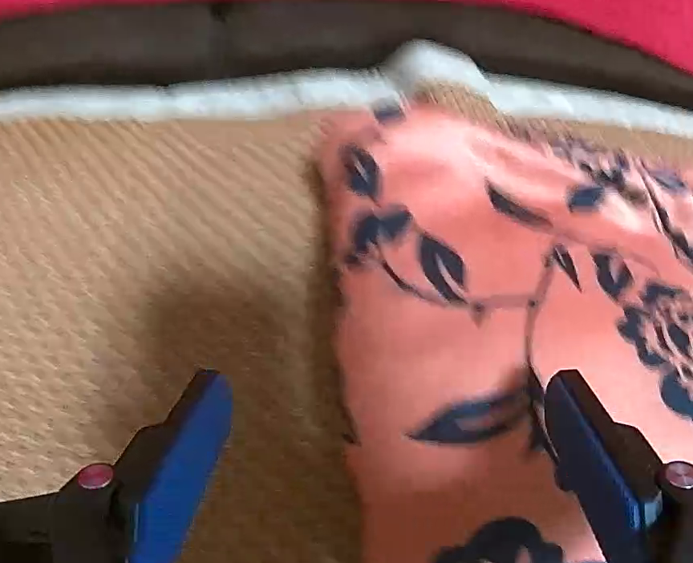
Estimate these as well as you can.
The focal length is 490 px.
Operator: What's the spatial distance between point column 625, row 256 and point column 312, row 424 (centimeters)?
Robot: About 15.3 centimeters, straight-line.
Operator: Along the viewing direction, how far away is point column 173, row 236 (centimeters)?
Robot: The camera is 25.8 centimeters from point column 173, row 236.
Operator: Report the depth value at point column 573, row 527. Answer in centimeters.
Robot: Roughly 11.8 centimeters from the viewpoint.
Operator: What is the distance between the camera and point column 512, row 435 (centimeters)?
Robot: 13.8 centimeters from the camera.
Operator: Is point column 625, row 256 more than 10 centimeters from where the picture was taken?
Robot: Yes
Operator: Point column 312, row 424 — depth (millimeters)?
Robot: About 214 millimeters from the camera.
